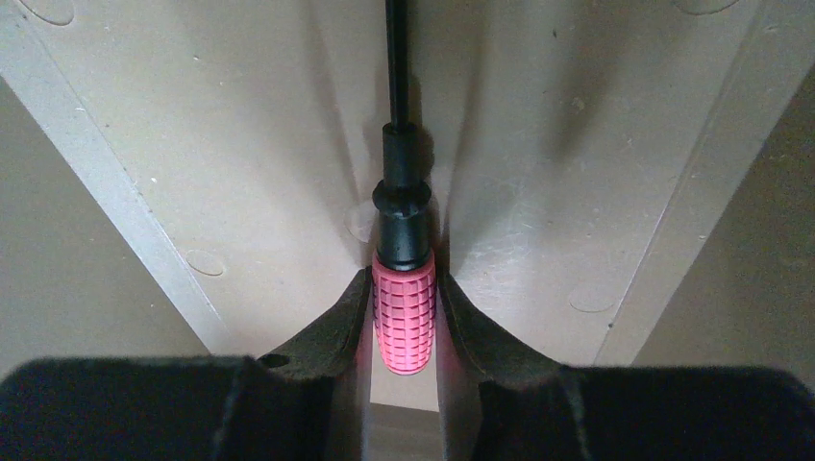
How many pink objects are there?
There is one pink object.
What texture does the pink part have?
It has a grid of small raised rectangular bumps.
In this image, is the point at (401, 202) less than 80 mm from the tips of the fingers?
Yes.
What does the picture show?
A black gripper is at a pink, textured piece on the end of a thin black rod or cable, in front of a pale, scuffed panel.
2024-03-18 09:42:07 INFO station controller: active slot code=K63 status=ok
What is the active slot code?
The active slot code is K63.
